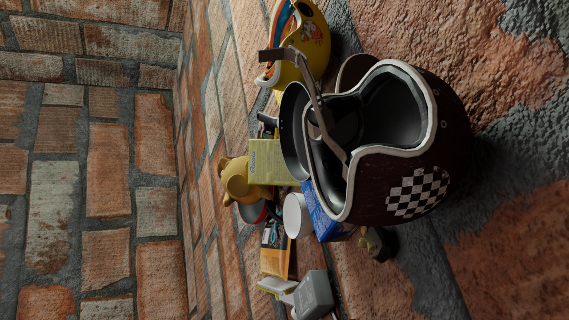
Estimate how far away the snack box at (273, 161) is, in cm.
103.3
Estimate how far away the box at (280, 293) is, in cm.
112.2
